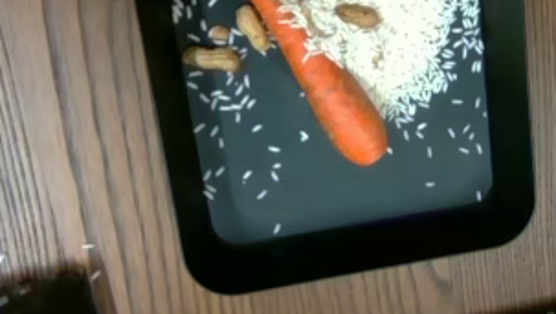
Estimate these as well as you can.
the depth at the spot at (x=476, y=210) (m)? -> Somewhere near 0.349 metres.
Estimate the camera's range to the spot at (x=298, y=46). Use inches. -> Roughly 11.8 inches.
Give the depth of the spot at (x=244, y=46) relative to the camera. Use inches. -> 12.6 inches or so.
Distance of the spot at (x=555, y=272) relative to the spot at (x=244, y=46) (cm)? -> Looks like 23.8 centimetres.
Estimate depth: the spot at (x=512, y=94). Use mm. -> Its depth is about 328 millimetres.
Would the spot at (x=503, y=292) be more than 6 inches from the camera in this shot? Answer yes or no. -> yes
